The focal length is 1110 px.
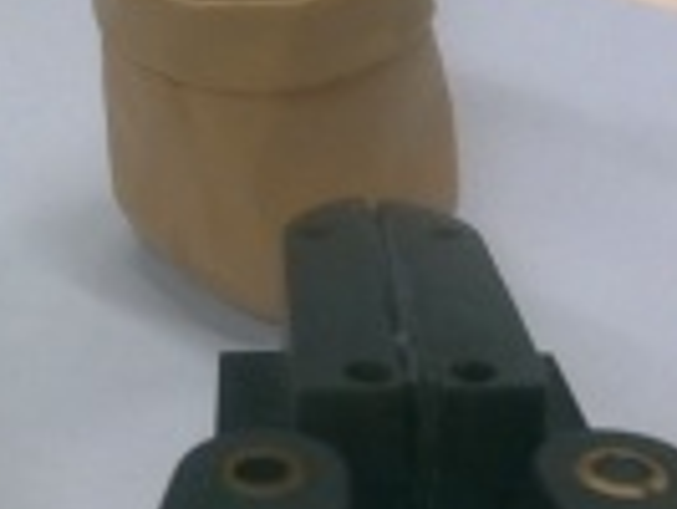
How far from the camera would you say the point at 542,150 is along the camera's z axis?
303 mm

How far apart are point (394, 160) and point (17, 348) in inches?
3.74

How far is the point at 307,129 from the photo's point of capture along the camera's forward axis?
0.223 m

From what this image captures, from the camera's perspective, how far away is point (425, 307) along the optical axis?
88mm

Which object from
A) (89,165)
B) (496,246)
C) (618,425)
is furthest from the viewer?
(89,165)

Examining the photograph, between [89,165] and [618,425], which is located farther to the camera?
[89,165]

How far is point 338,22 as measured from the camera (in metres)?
0.212

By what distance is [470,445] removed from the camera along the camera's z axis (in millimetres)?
80

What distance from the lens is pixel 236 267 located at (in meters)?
0.244

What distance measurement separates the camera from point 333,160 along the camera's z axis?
22.8 centimetres

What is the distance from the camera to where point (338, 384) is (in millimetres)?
80

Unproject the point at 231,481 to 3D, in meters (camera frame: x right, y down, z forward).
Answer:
(-0.007, 0.015, 0.071)

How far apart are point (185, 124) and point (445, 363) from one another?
15.8cm

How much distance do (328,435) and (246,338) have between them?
170 millimetres

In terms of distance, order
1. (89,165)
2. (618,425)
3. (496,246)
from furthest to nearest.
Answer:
(89,165) → (496,246) → (618,425)

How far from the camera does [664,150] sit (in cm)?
30.1

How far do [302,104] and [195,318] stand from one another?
63mm

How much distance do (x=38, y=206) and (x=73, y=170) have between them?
17 millimetres

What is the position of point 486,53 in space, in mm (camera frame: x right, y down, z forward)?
(45, -62, 344)

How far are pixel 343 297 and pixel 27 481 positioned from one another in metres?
0.149

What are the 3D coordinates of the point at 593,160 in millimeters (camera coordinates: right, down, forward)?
(67, -25, 298)

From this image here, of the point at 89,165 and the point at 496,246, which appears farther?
the point at 89,165
